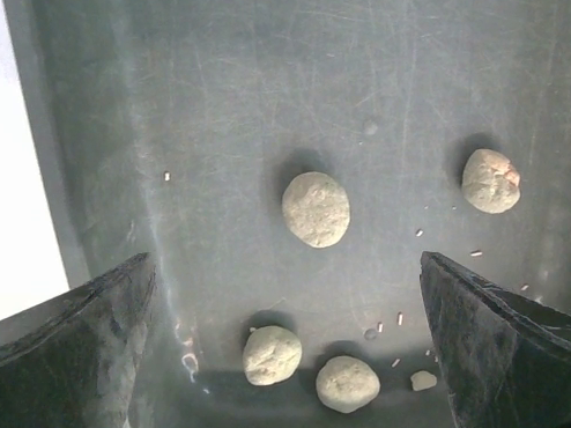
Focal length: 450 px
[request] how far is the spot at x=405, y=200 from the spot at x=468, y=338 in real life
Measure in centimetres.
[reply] 13.0 centimetres
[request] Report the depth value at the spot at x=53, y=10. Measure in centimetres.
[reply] 14.4 centimetres
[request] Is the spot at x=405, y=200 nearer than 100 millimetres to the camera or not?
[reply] no
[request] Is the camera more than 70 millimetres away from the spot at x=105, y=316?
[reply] yes
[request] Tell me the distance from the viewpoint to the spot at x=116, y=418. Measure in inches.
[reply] 4.7 inches
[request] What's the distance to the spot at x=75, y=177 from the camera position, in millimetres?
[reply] 156 millimetres
